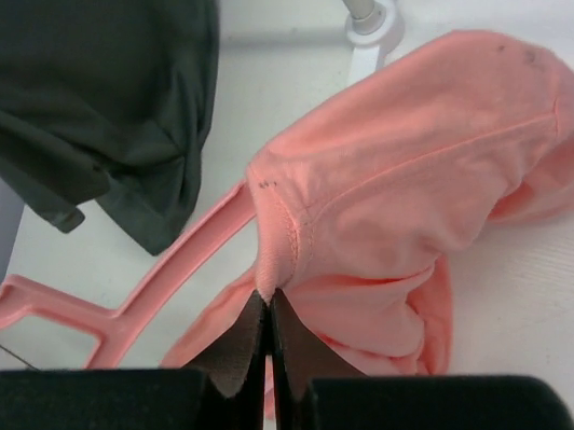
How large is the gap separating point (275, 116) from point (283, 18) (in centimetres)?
13.1

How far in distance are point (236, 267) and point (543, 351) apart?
1.031 ft

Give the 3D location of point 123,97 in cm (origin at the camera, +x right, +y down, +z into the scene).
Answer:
(-19.8, -14.2, 51.4)

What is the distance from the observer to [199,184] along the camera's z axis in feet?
1.806

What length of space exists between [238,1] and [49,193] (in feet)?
1.194

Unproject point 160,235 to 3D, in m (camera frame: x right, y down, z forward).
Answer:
(-0.166, 0.027, 0.552)

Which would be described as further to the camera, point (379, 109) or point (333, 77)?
point (333, 77)

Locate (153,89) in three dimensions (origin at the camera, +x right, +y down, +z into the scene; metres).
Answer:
(-0.176, -0.165, 0.563)

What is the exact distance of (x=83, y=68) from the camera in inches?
17.85

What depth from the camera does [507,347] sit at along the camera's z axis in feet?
1.166

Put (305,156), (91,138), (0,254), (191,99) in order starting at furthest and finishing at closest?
(0,254), (191,99), (91,138), (305,156)

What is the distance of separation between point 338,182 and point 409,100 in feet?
0.158

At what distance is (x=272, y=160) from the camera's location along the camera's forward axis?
0.166 meters

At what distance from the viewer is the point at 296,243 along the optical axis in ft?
0.511

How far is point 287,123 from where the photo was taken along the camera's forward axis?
508mm

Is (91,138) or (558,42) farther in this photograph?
(91,138)

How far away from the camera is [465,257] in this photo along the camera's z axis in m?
0.385

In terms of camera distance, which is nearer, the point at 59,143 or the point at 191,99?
the point at 59,143

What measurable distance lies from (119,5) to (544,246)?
1.667 ft

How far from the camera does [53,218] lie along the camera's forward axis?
1.370 feet

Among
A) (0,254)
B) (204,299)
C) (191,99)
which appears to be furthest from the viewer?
(0,254)

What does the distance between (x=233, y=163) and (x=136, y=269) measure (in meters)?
0.202

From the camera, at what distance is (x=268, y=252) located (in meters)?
0.152
